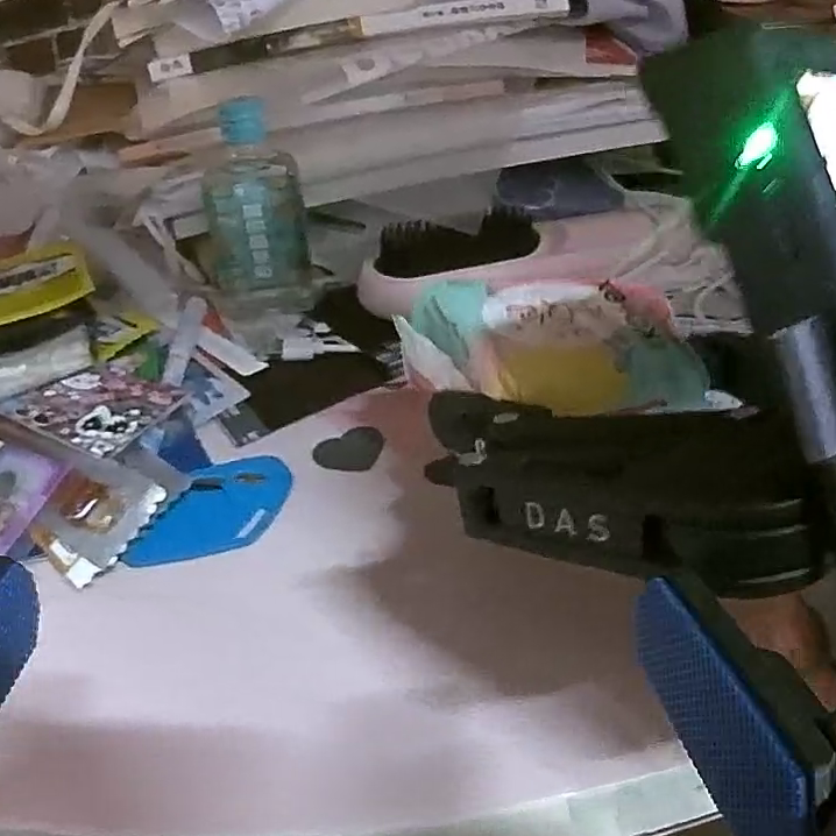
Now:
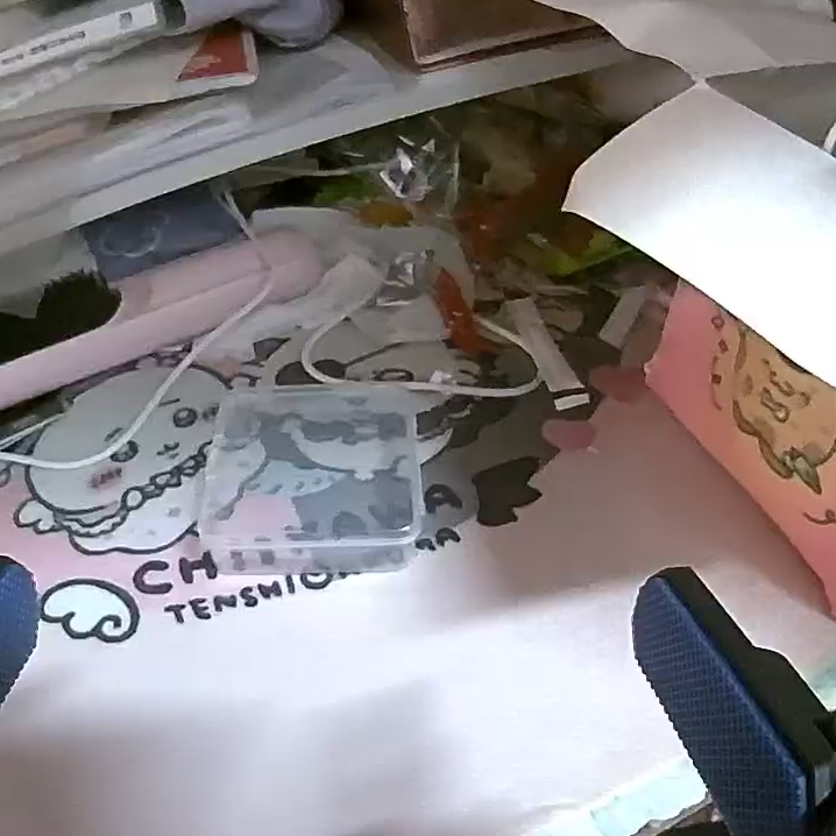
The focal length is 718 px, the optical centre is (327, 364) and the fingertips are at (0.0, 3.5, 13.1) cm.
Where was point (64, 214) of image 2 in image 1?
[495, 155]
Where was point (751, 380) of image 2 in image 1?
out of view
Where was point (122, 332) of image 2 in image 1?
[550, 264]
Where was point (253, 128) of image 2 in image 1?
[652, 113]
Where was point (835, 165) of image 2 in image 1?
out of view
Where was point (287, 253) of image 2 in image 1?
[671, 225]
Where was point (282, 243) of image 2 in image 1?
[666, 217]
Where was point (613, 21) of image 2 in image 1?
out of view
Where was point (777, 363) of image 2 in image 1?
out of view
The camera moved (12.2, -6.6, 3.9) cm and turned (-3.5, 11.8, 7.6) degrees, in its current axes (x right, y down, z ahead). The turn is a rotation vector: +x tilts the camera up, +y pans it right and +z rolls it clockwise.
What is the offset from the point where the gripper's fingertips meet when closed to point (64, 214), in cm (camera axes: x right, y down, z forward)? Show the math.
Match in image 1: (495, 155)
Lens distortion: too large to triangulate
Depth ≈ 32.5 cm
Right of the camera ≈ -12.7 cm
Down from the camera ≈ -7.2 cm
Offset = (right, down, depth) − fingertips = (-12.7, -7.2, 32.5) − (0.0, 3.5, 13.1) = (-12.7, -10.7, 19.4) cm
Between the fingers? no
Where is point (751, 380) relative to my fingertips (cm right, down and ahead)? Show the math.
Match in image 1: out of view, so can't triangulate
Depth ≈ 22.4 cm
Right of the camera ≈ 15.1 cm
Down from the camera ≈ 0.6 cm
Offset = (right, down, depth) − fingertips = (15.1, 0.6, 22.4) − (0.0, 3.5, 13.1) = (15.1, -2.9, 9.3) cm
Between the fingers? no
